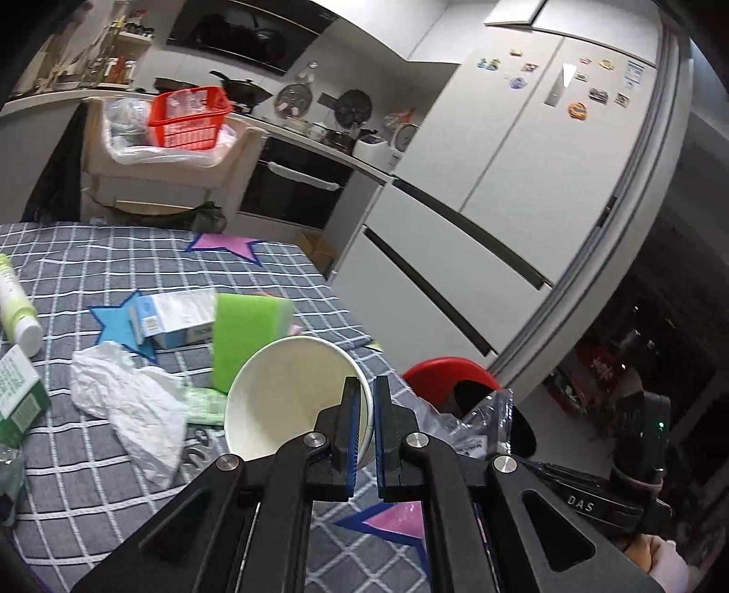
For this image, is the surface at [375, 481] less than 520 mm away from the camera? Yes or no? yes
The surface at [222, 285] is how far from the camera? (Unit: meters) The depth is 0.396 m.
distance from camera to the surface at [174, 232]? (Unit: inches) 17.0 in or so.
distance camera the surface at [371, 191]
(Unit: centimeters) Around 148.0 cm.
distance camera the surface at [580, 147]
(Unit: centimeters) Maybe 58.0 cm.
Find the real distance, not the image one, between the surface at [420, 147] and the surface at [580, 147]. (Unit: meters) That's roughly 0.701 m.
